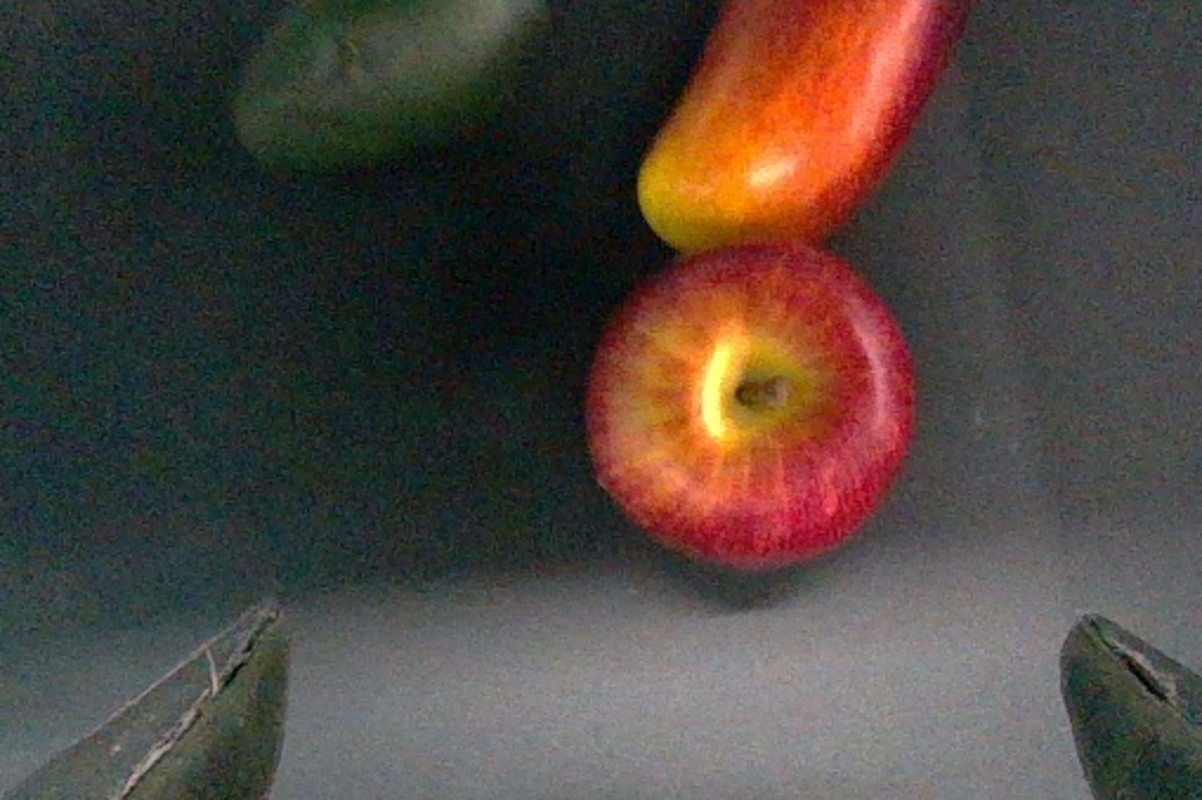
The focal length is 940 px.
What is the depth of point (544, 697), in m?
0.257
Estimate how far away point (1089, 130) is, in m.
0.283
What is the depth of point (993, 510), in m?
0.261
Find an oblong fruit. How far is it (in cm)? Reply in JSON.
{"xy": [811, 79], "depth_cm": 23.8}
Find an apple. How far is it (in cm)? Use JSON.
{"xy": [752, 404], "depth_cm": 20.7}
